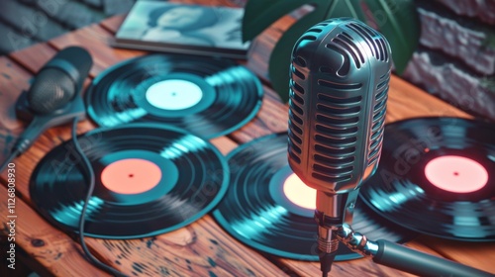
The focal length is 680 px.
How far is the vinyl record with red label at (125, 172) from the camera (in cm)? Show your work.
Opposite edges: (29, 194), (228, 165)
Real size ≈ 28.3 cm
Size in pixels = √((228 - 29)² + (194 - 165)²) = 201 px
Distance from the camera = focal length · real size / size in pixels = 680 · 28.3 / 201 = 95.7 cm
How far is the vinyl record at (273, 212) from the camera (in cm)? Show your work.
Opposite edges: (265, 135), (400, 241)
Real size ≈ 22.7 cm
Size in pixels = √((400 - 265)² + (241 - 135)²) = 172 px
Distance from the camera = focal length · real size / size in pixels = 680 · 22.7 / 172 = 89.7 cm
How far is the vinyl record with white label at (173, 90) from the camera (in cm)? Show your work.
Opposite edges: (91, 83), (261, 103)
Real size ≈ 29.0 cm
Size in pixels = √((261 - 91)² + (103 - 83)²) = 171 px
Distance from the camera = focal length · real size / size in pixels = 680 · 29.0 / 171 = 115.3 cm
